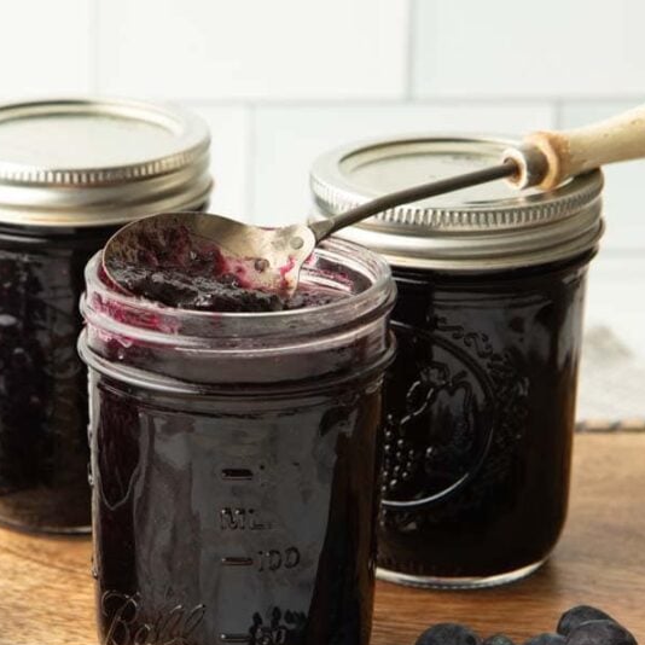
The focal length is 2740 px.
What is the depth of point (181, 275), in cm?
62.3
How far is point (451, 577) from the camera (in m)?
0.694
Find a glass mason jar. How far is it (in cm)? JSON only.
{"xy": [236, 492], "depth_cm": 60.3}
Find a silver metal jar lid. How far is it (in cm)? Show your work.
Position in the image: (455, 214)
Endpoints: (311, 180), (600, 231)
Apparent size = √((600 − 311)² + (231 − 180)²) = 293 px
Physical size ≈ 7.1 cm
Depth = focal length × physical size / apparent size = 2740 × 7.1 / 293 = 66.4 cm
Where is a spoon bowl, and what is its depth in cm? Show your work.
Position in the image: (214, 250)
Endpoints: (110, 240), (308, 255)
Apparent size = √((308 − 110)² + (255 − 240)²) = 199 px
Physical size ≈ 4.6 cm
Depth = focal length × physical size / apparent size = 2740 × 4.6 / 199 = 63.3 cm
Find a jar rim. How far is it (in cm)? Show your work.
Position in the image: (245, 331)
Endpoints: (79, 343), (388, 317)
Apparent size = √((388 − 79)² + (343 − 317)²) = 310 px
Physical size ≈ 6.8 cm
Depth = focal length × physical size / apparent size = 2740 × 6.8 / 310 = 60.1 cm
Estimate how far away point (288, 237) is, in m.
0.629
